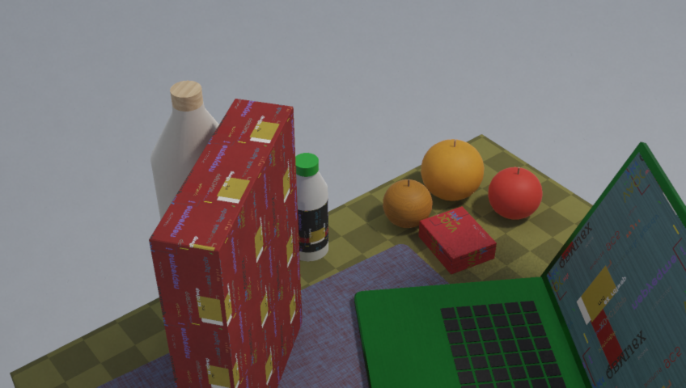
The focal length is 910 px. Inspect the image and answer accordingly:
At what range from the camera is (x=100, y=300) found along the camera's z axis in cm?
193.9

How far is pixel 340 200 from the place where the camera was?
2.20 m

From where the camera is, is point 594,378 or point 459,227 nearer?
point 594,378

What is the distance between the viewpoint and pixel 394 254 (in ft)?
3.76

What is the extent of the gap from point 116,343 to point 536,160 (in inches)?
59.65

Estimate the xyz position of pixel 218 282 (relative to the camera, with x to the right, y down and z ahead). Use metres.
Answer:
(-0.101, 0.071, 0.731)

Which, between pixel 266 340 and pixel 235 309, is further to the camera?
pixel 266 340

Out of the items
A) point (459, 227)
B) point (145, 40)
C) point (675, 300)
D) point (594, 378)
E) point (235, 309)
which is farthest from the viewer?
point (145, 40)

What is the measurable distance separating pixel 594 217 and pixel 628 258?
0.277ft

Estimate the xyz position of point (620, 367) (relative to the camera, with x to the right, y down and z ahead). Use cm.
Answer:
(28.2, 17.6, 92.3)

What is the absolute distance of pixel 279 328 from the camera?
0.95m

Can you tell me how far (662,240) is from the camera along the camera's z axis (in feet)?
2.99

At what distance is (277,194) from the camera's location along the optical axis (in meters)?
0.86

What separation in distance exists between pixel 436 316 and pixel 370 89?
1.59 meters

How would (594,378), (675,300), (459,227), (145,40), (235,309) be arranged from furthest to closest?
(145,40), (459,227), (594,378), (675,300), (235,309)

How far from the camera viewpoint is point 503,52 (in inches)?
107.72

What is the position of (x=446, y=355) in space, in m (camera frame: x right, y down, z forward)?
(0.114, 0.178, 1.002)

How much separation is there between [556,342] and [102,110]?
1.78 m

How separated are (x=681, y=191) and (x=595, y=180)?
20.5 cm

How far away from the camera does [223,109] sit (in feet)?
8.20

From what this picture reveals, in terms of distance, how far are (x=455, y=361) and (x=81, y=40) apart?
2.13 metres

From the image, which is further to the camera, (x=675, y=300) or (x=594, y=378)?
(x=594, y=378)

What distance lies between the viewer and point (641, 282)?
924mm
